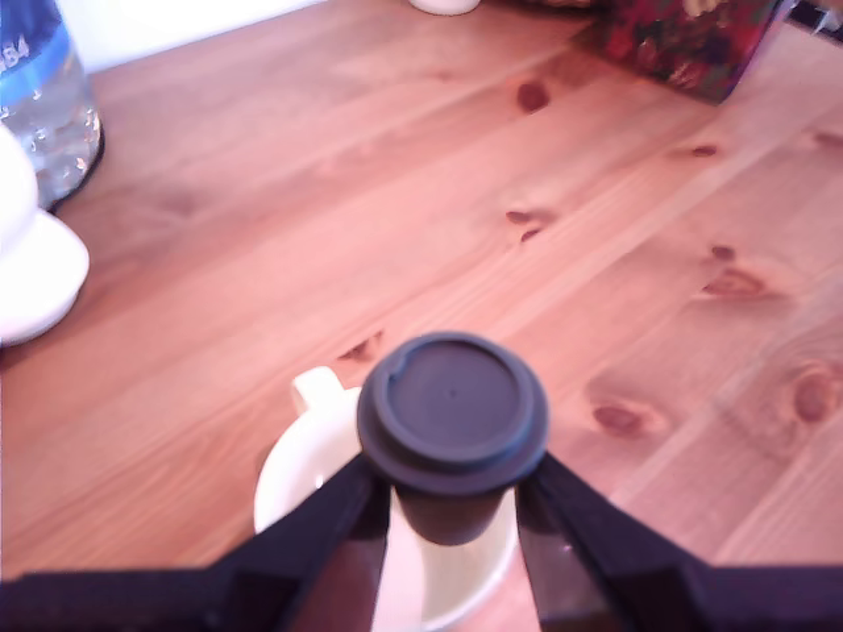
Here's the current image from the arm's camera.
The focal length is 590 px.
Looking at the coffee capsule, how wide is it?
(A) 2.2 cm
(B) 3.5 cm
(B) 3.5 cm
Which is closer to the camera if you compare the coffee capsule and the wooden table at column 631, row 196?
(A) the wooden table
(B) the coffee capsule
(B) the coffee capsule
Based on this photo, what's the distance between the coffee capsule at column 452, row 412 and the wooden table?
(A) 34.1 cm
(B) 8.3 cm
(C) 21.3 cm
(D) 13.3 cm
(A) 34.1 cm
